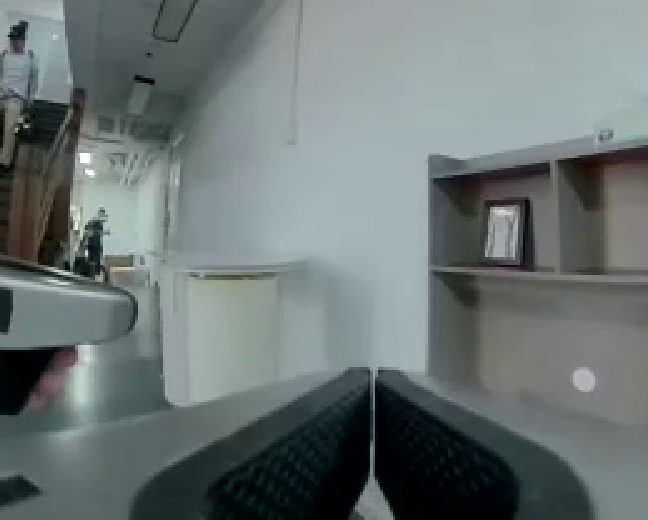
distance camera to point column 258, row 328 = 118.3 centimeters.
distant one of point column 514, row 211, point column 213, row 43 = Point column 213, row 43.
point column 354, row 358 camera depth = 134.1 centimeters.
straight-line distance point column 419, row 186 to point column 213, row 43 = 300.7 centimeters.
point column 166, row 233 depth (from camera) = 433.1 centimeters.
